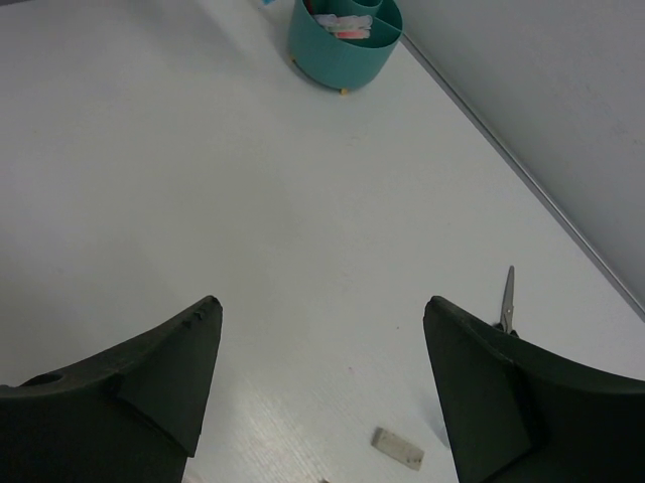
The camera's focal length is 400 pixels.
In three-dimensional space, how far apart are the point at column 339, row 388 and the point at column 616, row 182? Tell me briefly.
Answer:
Somewhere around 54.4 centimetres.
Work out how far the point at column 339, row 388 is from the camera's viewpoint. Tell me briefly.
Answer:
Around 42.2 centimetres.
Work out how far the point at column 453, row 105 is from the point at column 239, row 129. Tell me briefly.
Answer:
Roughly 36.6 centimetres in a straight line.
